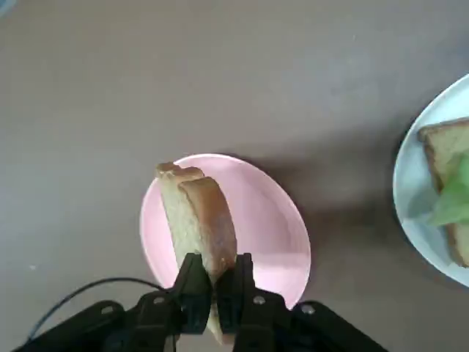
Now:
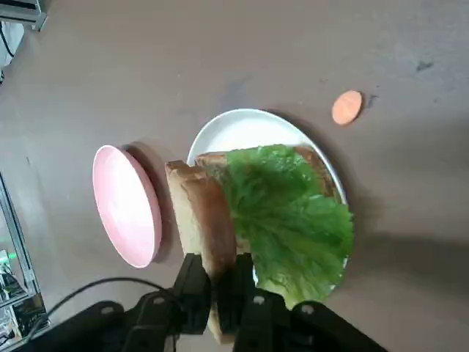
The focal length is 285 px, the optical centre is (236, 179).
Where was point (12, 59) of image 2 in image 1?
out of view
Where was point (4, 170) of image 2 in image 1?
out of view
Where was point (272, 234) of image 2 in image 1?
out of view
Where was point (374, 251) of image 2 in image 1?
out of view
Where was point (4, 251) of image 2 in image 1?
out of view
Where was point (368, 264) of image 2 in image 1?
out of view
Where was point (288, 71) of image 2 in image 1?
out of view
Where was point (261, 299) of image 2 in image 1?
on the gripper
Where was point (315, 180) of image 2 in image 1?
out of view
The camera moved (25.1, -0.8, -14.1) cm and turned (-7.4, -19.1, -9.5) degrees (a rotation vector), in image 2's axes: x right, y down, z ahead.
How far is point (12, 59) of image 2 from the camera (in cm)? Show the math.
Match in image 1: out of view, so can't triangulate
Depth by eye ≈ 80.7 cm
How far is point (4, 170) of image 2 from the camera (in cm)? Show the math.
Match in image 1: out of view, so can't triangulate
Depth by eye ≈ 143.0 cm
